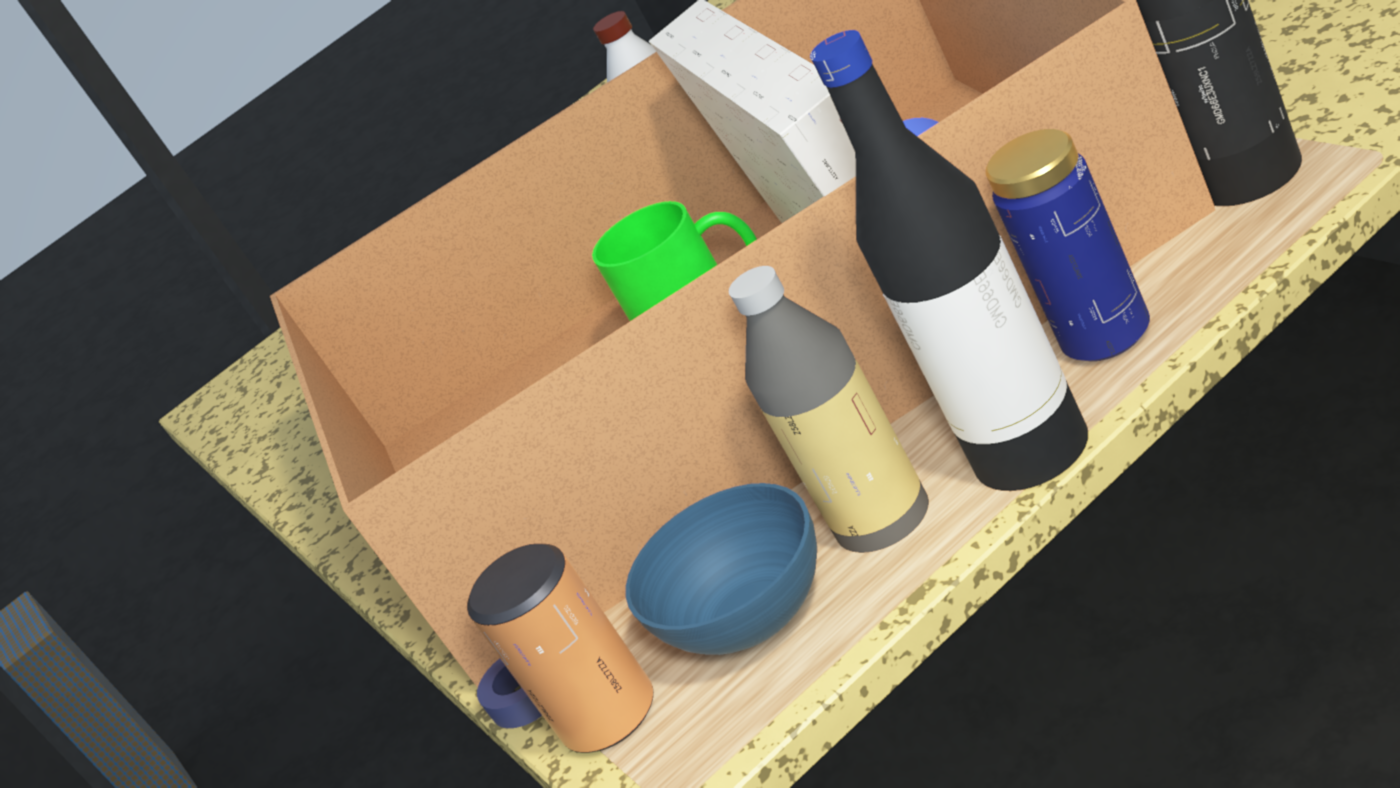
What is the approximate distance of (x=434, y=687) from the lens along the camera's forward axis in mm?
2657

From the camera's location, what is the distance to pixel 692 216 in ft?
5.110

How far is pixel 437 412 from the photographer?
5.086ft

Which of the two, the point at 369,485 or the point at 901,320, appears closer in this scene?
the point at 901,320

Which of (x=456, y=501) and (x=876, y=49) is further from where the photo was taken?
(x=876, y=49)

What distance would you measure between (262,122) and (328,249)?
125.3 cm

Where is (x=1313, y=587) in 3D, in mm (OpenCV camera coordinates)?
(684, 216, 2014)

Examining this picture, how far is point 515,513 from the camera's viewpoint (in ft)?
3.809

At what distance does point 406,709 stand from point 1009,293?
1789mm

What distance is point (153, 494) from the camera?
11.981 ft

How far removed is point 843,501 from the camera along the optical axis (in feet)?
3.633

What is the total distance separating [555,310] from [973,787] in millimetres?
814

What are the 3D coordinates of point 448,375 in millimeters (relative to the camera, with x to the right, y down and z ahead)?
(-215, -16, 1541)

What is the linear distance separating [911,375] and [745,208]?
15.60 inches

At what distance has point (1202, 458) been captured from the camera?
226.7 cm

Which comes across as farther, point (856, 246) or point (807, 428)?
point (856, 246)

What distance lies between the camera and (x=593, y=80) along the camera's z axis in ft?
14.234
